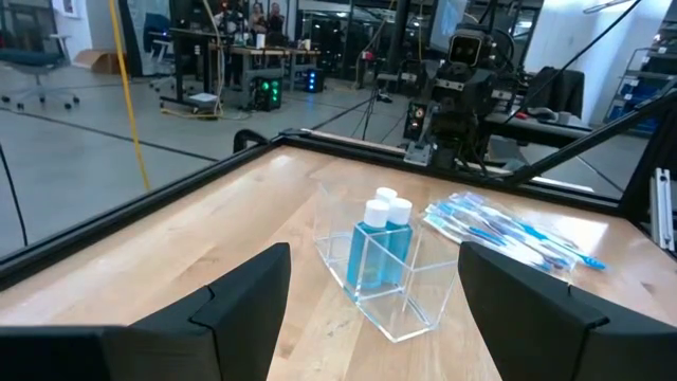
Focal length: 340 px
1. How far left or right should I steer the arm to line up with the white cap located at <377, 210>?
Right by 2.3 centimetres.
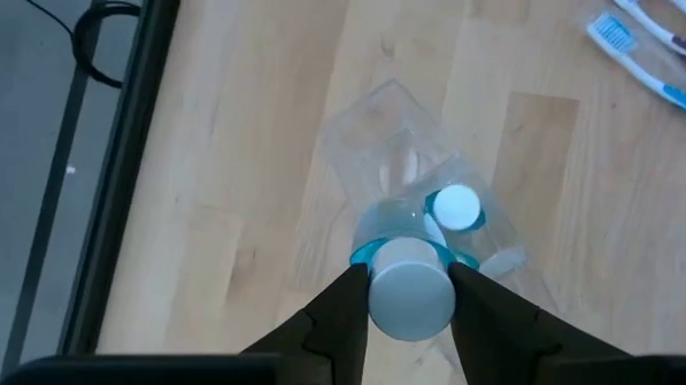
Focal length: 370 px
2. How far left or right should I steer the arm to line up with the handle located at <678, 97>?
Right by 19.3 centimetres.
